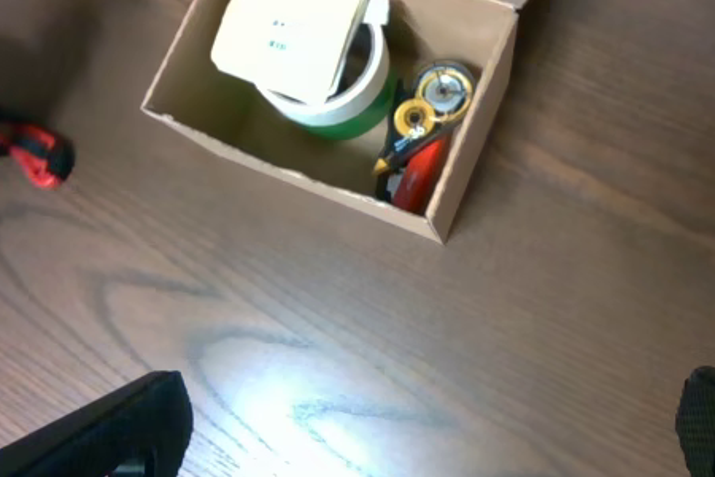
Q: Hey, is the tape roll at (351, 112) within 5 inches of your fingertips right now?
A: no
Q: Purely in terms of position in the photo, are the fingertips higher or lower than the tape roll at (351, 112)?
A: lower
